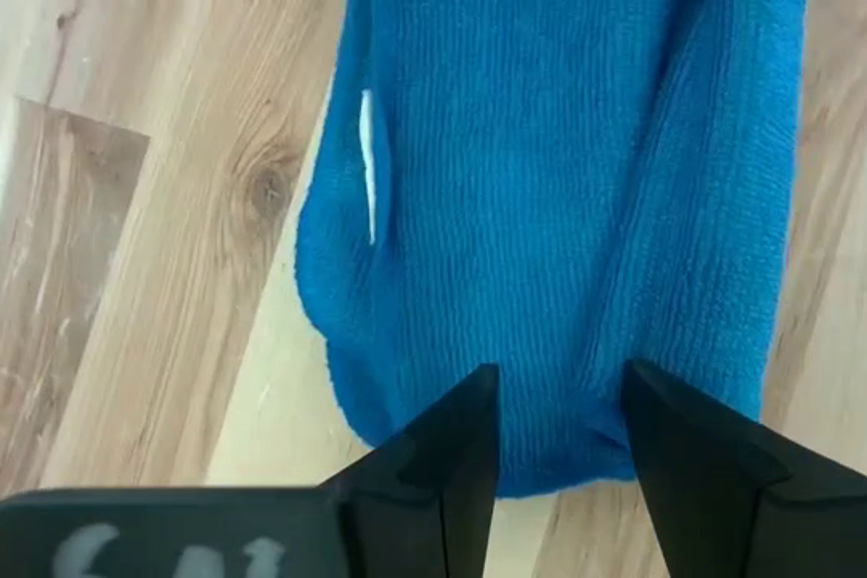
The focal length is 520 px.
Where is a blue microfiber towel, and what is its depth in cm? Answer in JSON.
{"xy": [543, 238], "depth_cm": 11.8}
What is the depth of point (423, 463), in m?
0.064
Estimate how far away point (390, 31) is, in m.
0.122
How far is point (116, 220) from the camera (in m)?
0.140
